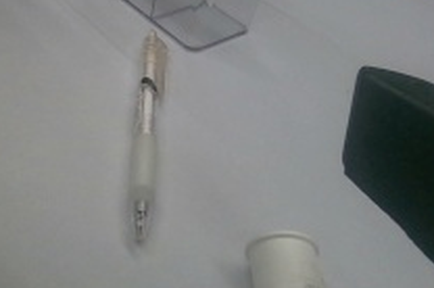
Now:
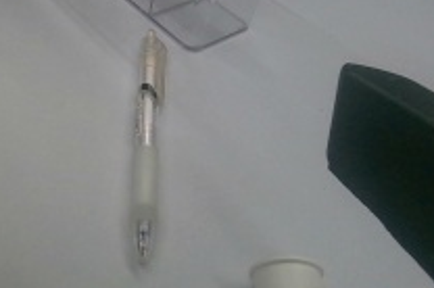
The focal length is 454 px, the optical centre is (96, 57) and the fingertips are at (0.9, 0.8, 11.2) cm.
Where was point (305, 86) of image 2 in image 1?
[306, 85]
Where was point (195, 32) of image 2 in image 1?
[195, 34]
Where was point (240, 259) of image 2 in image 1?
[238, 241]
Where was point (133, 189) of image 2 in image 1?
[132, 174]
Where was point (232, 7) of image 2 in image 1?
[232, 11]
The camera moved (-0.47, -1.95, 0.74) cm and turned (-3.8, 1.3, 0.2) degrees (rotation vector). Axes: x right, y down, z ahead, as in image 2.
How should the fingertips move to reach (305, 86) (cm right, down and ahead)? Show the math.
Same point in image 1: (306, 85)
Lens distortion: small
Corrected for the turn = (306, 85) rotated by (3.8, -1.3, -0.2) degrees = (293, 54)
Shift in y = 54 - 86 = -32 px
Pixels from centre = 54 - 57 = -3 px
Depth = (focal length · move down - pixels from centre · move ahead) / shift = (454 · (-1.95) - (-3) · 0.74) / (-32) = (-885.3 - (-2.22)) / (-32) = -883.08 / (-32) = 27.6 cm
Right of the camera = (x - centre x) · depth / focal length = (305 - 96) · 27.6 / 454 = 12.7 cm
Down from the camera = (y - centre y) · depth / focal length = (86 - 57) · 27.6 / 454 = 1.8 cm
From the fingertips = (right, down, depth) - fingertips = (12.7, 1.8, 27.6) - (0.9, 0.8, 11.2) = (11.8, 1.0, 16.4) cm
Would the fingertips close on that exact spot? no
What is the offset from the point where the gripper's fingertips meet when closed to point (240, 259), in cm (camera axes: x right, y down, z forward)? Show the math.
Same point in image 1: (238, 241)
Lens distortion: small
Corrected for the turn = (238, 241) rotated by (3.8, -1.3, -0.2) degrees = (224, 205)
Shift in y = 205 - 259 = -54 px
Pixels from centre = 205 - 57 = 148 px
Depth = (focal length · move down - pixels from centre · move ahead) / shift = (454 · (-1.95) - 148 · 0.74) / (-54) = (-885.3 - 109.52) / (-54) = -994.82 / (-54) = 18.4 cm
Right of the camera = (x - centre x) · depth / focal length = (240 - 96) · 18.4 / 454 = 5.8 cm
Down from the camera = (y - centre y) · depth / focal length = (259 - 57) · 18.4 / 454 = 8.2 cm
From the fingertips = (right, down, depth) - fingertips = (5.8, 8.2, 18.4) - (0.9, 0.8, 11.2) = (4.9, 7.4, 7.2) cm
Would the fingertips close on that exact spot? no
